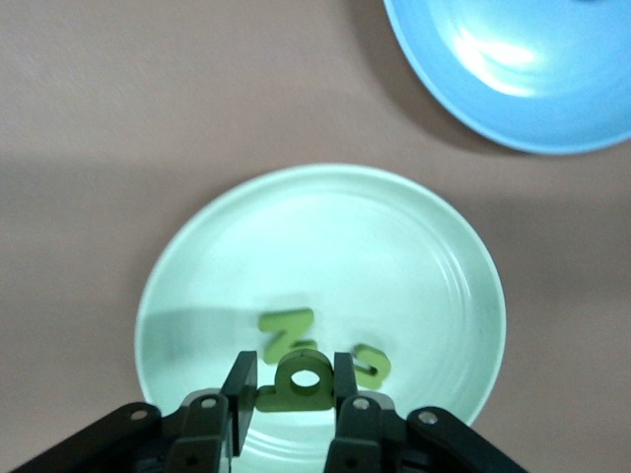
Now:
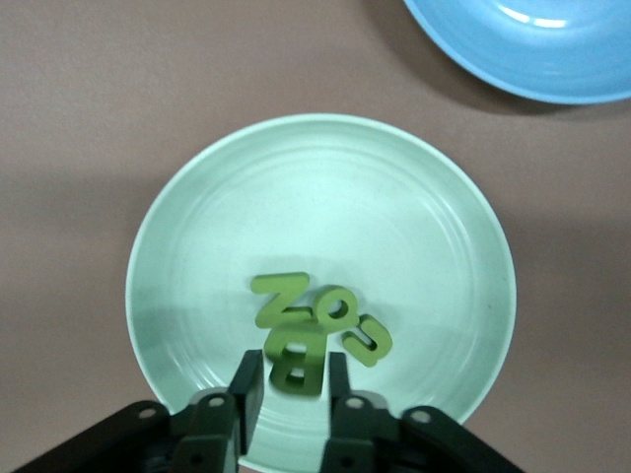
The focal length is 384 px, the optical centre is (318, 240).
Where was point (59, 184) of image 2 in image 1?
[54, 230]
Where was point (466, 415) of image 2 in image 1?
hidden
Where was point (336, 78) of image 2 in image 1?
[338, 123]
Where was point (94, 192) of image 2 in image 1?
[92, 237]
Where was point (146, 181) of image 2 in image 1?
[148, 225]
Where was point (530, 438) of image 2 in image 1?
[514, 442]
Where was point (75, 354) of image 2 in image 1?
[74, 399]
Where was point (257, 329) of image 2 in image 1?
[264, 365]
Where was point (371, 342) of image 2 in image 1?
[371, 368]
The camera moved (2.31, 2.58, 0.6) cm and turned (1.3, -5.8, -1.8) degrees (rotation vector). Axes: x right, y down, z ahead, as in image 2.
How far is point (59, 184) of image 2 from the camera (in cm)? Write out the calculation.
In image 1: (54, 230)
Lens distortion: small
With the camera's turn undone = (54, 230) rotated by (-1.3, 5.8, 1.8) degrees = (108, 232)
Disparity in x = 108 - 59 = 49 px
Pixels from centre = 108 - 318 = -210 px
Depth = (focal length * move right - pixels from centre * move ahead) / disparity = (384 * 2.31 - (-210) * 0.6) / 49 = (887.04 - (-126)) / 49 = 1013.04 / 49 = 20.7 cm
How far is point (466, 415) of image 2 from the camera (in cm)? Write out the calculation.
In image 1: hidden, so can't triangulate
Depth ≈ 20.1 cm
